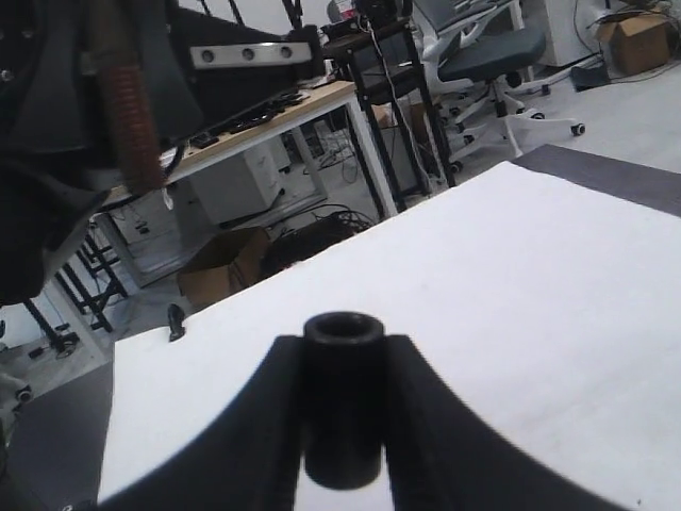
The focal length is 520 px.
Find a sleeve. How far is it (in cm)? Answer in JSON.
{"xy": [343, 404], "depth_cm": 10.5}
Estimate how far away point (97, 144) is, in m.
0.162
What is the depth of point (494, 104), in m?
2.603
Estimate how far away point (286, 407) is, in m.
0.090
